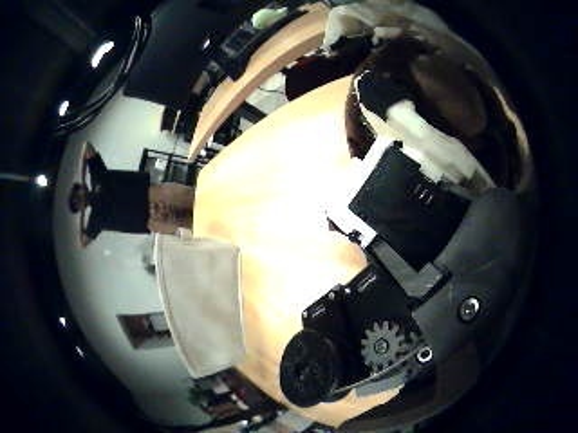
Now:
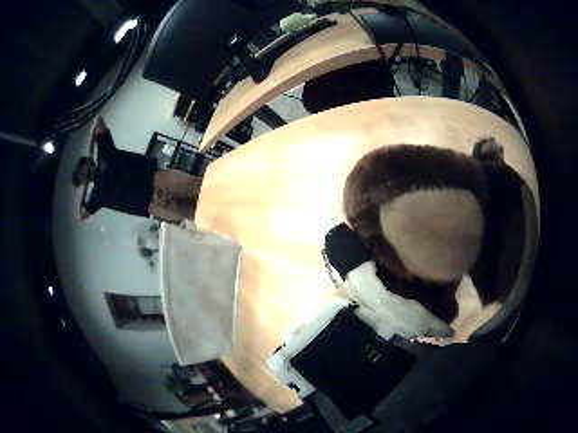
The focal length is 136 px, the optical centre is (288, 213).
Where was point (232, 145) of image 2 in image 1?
[220, 149]
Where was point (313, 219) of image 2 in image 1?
[307, 207]
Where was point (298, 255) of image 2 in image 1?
[297, 248]
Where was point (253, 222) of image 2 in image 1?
[247, 221]
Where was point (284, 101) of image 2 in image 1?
[268, 99]
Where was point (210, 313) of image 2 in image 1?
[216, 320]
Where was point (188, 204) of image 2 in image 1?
[186, 215]
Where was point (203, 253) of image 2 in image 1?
[200, 259]
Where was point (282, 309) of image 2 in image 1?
[288, 308]
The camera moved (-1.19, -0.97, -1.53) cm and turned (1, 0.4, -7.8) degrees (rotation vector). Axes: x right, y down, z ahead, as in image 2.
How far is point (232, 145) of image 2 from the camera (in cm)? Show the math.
In image 1: (220, 149)
Lens distortion: too large to triangulate
Depth ≈ 193.2 cm
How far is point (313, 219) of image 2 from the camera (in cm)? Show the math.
In image 1: (307, 207)
Lens distortion: small
Corrected for the turn = (307, 207) rotated by (-1, -0.4, 7.8) degrees = (307, 212)
Shift in y = 212 - 219 = -7 px, too small to triangulate
Depth ≈ 19.2 cm
